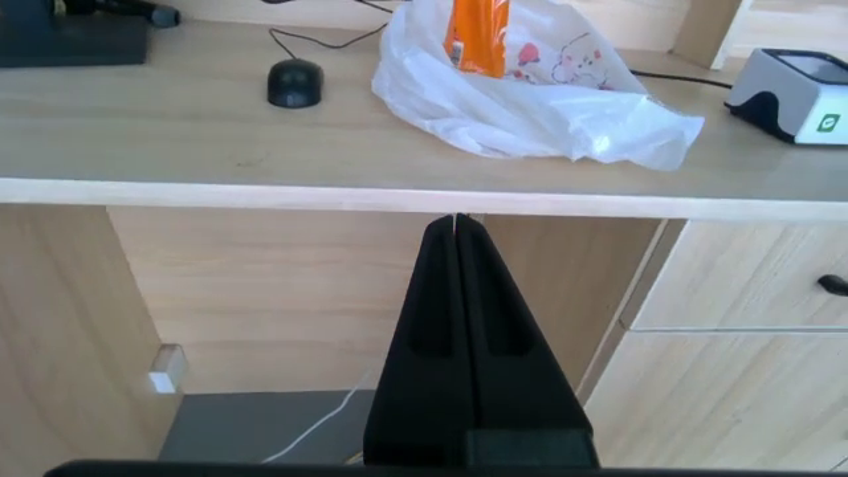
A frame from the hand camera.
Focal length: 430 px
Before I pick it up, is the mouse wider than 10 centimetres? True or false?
False
